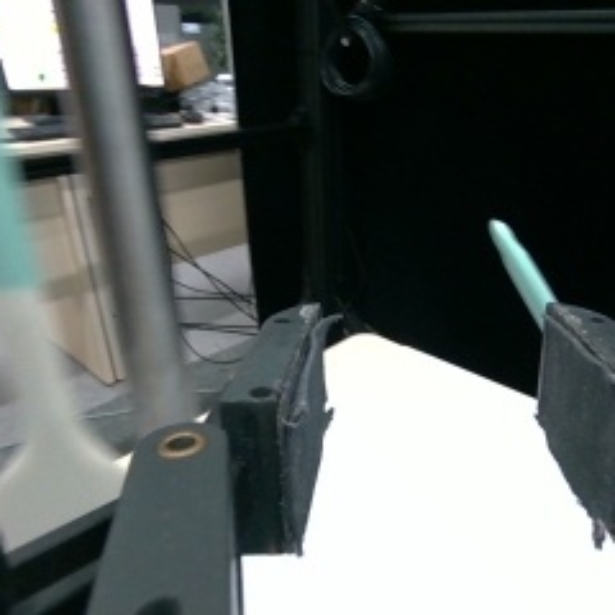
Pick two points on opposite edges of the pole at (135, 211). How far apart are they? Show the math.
Real span ≈ 1.5 cm
Endpoints: (98, 218), (158, 207)
Apparent span = √((158 - 98)² + (218 - 207)²) = 61 px
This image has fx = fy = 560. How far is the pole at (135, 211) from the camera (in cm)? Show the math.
Distance = focal length × real span / apparent span = 560 × 1.5 / 61 = 13.8 cm
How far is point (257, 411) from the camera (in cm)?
7.3
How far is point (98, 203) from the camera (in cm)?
14.2
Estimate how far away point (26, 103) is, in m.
1.700
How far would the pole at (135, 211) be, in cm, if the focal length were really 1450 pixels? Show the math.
Distance = focal length × real span / apparent span = 1450 × 1.5 / 61 = 35.7 cm
